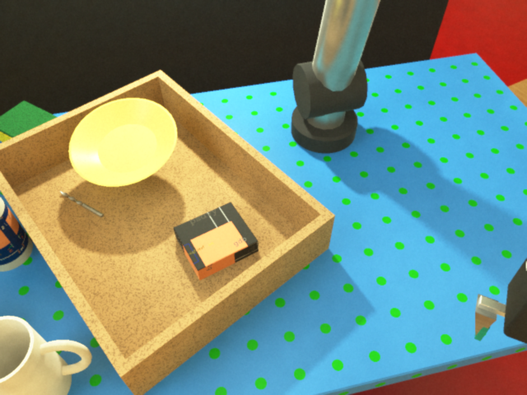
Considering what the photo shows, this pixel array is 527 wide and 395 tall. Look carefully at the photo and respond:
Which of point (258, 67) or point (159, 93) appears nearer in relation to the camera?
point (159, 93)

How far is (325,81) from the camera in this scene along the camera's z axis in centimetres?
64.0

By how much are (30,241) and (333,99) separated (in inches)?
18.44

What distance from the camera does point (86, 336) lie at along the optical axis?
1.779 feet

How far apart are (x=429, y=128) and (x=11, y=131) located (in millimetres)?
682

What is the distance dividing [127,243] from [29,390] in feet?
0.736

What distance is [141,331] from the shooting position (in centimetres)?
54.3

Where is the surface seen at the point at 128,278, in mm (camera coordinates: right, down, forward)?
(-175, 105, 588)

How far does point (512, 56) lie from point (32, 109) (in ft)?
6.920

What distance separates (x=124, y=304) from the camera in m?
0.565

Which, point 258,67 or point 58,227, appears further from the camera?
point 258,67

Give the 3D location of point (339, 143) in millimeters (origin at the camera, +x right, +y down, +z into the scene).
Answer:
(121, -85, 717)

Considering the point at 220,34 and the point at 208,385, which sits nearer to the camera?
the point at 208,385

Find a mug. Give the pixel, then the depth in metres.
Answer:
(38,361), 0.435 metres

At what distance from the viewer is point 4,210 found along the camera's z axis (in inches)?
21.81

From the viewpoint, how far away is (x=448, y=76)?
862mm

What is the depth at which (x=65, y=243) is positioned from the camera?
0.623m

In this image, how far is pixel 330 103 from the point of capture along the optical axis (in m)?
0.664
